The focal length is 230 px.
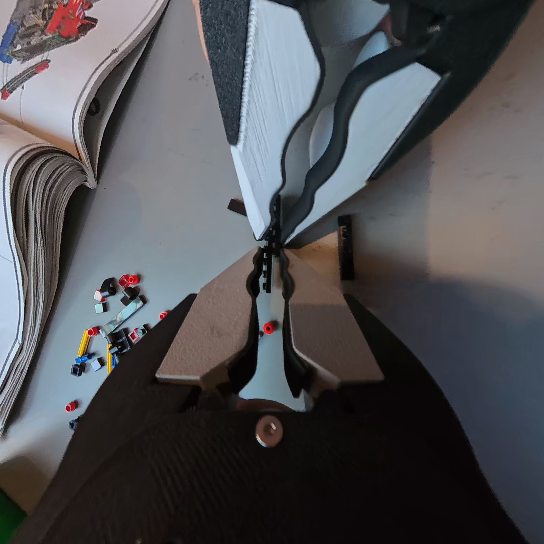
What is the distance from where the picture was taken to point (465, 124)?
13.1cm

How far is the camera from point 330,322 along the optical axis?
0.08 m

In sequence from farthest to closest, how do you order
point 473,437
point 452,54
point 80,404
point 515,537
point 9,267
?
point 80,404
point 9,267
point 473,437
point 452,54
point 515,537

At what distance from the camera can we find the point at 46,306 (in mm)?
195

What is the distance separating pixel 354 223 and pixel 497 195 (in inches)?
3.03

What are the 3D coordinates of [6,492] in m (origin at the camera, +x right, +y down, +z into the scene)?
(-0.247, 0.205, 0.212)

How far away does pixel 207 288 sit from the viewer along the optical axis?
9.8cm

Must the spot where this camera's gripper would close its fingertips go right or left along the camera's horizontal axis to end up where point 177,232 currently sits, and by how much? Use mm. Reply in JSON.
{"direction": "left", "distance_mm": 71}

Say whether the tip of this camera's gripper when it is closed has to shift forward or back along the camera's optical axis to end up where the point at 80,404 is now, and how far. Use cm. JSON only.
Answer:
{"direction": "forward", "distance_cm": 4.1}

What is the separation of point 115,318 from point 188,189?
117 millimetres

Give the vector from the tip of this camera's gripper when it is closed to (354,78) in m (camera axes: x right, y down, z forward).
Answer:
(0.030, -0.054, -0.071)

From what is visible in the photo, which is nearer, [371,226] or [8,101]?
[371,226]

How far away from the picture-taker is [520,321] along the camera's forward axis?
0.410 feet

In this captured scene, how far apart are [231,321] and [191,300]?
0.068ft

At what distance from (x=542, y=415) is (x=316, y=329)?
14.9 centimetres

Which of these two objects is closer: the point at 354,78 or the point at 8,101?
the point at 354,78

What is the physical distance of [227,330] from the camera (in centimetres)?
7.9

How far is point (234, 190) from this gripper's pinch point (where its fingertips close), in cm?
5.2

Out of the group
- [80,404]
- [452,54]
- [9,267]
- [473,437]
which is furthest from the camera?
[80,404]

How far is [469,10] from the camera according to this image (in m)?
0.06

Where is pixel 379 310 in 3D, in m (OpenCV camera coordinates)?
(0.066, 0.024, 0.141)

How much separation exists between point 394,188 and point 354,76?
7.6cm

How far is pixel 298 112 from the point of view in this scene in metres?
0.08

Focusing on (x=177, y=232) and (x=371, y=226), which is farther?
(x=177, y=232)

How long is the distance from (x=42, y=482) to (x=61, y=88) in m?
0.32

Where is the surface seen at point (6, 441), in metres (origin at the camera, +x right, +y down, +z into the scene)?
(-0.246, 0.157, 0.211)

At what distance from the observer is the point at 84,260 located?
0.630 ft
